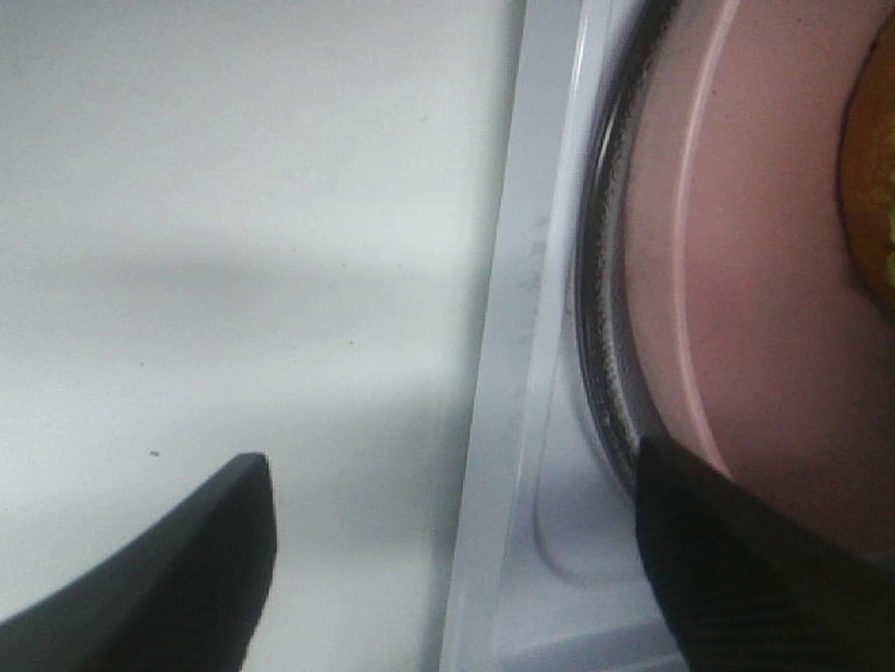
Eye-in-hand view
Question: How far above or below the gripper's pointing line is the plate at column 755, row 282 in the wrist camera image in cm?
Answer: Go 0.7 cm up.

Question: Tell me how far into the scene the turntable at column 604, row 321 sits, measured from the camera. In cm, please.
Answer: 18.7 cm.

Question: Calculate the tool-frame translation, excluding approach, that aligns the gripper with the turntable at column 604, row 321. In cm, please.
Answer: Roughly 4.3 cm right and 0.3 cm up.

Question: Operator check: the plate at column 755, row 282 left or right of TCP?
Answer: Right for the plate at column 755, row 282.

